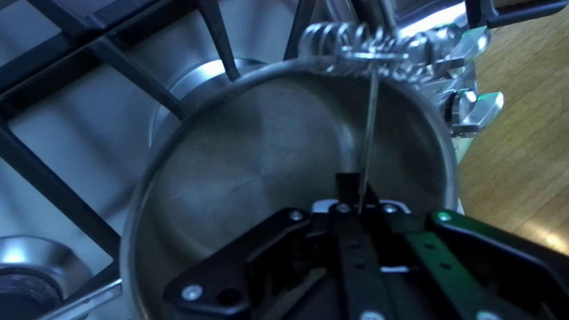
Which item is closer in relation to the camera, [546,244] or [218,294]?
[218,294]

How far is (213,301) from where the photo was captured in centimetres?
8.4

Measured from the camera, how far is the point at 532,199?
80.16 inches

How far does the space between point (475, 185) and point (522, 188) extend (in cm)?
40.0

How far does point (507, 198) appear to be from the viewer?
1.948 meters

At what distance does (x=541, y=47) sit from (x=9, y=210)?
2.154 m

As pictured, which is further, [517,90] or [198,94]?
[517,90]

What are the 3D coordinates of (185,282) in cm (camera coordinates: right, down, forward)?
(-2.8, 3.3, 8.9)

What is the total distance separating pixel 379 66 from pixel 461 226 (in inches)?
2.61

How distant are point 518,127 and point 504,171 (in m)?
0.259

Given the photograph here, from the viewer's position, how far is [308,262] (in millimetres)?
123

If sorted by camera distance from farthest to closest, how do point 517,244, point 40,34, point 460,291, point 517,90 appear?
point 517,90, point 40,34, point 517,244, point 460,291

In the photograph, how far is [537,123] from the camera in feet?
6.014

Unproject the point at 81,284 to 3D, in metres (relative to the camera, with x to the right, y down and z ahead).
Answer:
(-0.181, 0.109, 0.287)

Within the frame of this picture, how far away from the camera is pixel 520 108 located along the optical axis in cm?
175.4

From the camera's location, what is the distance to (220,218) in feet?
0.790

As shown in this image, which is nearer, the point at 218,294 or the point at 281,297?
the point at 218,294

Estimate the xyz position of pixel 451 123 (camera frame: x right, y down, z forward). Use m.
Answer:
(0.165, -0.038, 0.328)

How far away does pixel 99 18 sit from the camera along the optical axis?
19.9cm

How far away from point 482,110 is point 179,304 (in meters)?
0.339

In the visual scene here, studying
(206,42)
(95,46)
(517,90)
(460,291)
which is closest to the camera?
(460,291)

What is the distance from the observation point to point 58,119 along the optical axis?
256 mm
